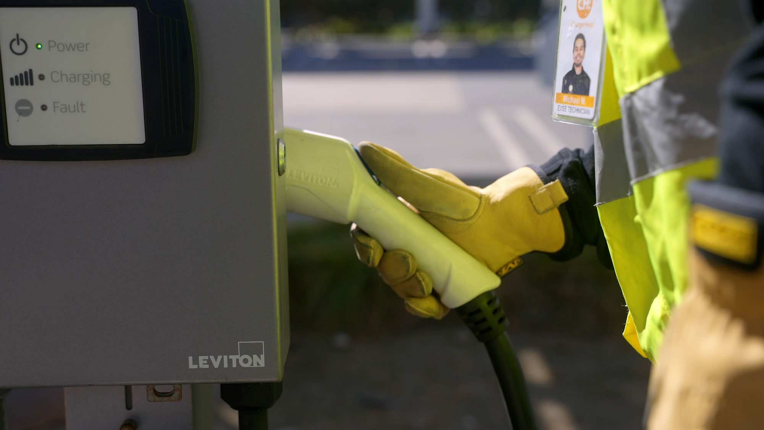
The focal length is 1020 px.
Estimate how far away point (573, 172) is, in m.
0.86
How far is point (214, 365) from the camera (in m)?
0.74
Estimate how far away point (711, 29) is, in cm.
61.4
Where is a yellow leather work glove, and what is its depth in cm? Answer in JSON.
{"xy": [462, 222], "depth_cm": 86.3}
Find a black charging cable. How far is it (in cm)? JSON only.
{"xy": [500, 356], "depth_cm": 87.2}
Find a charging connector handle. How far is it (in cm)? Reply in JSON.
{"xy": [375, 213], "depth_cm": 83.5}
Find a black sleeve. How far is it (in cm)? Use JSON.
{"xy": [577, 203], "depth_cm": 86.1}
